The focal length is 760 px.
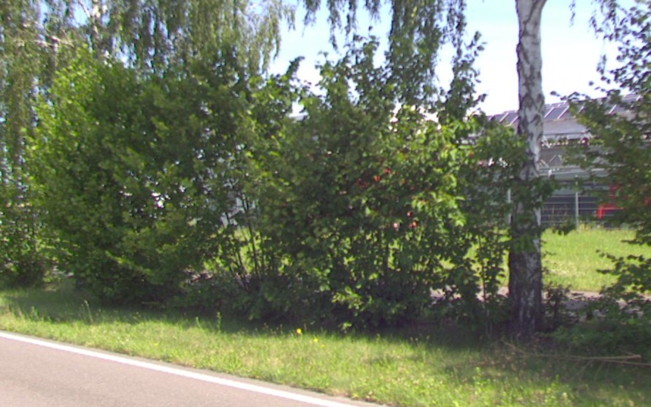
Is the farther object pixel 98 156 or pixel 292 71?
pixel 98 156

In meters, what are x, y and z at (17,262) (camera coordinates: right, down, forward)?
(-6.76, 1.28, 17.16)

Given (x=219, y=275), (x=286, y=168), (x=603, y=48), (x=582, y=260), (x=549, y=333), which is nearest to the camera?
(x=549, y=333)

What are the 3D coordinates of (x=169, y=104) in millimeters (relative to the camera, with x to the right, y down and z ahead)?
(-2077, -1286, 10306)

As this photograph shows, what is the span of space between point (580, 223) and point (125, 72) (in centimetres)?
794

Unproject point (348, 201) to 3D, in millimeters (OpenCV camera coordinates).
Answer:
(288, -23, 9000)

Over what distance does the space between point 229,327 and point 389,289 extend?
2.29 meters

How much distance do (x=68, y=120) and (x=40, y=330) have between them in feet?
12.5

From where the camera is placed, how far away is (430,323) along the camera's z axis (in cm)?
1013

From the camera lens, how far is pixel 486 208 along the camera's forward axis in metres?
9.11

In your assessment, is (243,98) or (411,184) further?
(243,98)

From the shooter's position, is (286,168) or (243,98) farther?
(243,98)

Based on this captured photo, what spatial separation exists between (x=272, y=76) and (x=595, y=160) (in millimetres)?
6462

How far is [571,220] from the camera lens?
8354mm

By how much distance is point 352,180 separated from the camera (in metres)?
9.22

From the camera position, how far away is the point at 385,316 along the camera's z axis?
935 cm

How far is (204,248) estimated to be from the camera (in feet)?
35.3

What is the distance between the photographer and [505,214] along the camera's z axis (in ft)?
28.2

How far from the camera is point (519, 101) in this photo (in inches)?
357

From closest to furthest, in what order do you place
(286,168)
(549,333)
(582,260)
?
(549,333) < (286,168) < (582,260)

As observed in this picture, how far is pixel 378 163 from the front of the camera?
28.8ft

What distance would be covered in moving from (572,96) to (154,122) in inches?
281

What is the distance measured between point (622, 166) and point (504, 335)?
2411mm
